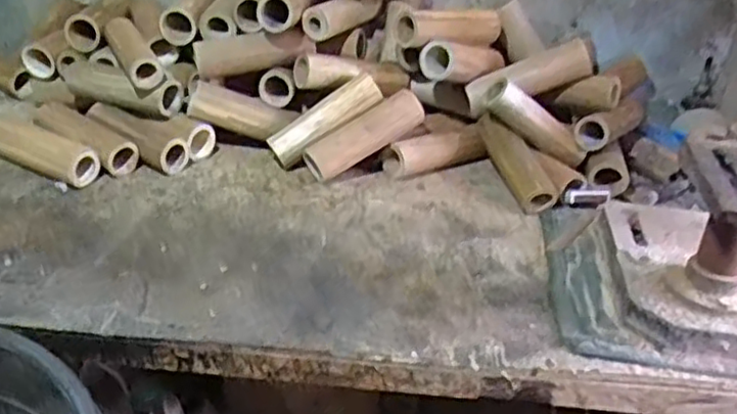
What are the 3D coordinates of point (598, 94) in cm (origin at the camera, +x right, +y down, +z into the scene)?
(34.2, -16.7, 107.1)

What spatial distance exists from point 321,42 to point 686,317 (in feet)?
2.072

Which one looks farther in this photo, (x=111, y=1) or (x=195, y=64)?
(x=111, y=1)

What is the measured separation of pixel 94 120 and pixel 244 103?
0.721 feet

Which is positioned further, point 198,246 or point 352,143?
point 352,143

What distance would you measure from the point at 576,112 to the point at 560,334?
0.465 metres

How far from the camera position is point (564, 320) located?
31.04 inches

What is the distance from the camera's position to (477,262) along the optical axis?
884 millimetres

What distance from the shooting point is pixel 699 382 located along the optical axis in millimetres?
723

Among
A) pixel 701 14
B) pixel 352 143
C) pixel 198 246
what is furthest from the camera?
pixel 701 14

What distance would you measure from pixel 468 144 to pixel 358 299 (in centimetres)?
41.1

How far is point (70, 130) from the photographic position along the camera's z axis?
99.9cm

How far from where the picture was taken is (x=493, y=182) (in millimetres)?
1071

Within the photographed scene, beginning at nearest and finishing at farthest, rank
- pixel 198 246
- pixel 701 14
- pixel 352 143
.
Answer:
pixel 198 246 < pixel 352 143 < pixel 701 14

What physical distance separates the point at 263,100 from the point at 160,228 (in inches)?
10.68

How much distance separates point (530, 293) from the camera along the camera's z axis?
83.8 centimetres

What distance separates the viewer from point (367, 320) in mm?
762

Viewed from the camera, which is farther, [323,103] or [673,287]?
[323,103]

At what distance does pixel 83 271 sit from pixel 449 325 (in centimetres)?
42.0

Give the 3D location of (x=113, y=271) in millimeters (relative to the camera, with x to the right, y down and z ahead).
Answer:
(-294, 74, 802)

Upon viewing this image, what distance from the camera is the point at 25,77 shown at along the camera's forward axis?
1.144m

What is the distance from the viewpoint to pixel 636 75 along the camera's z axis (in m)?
1.222

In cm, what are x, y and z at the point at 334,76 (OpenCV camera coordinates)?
(-5.1, -19.5, 105.3)
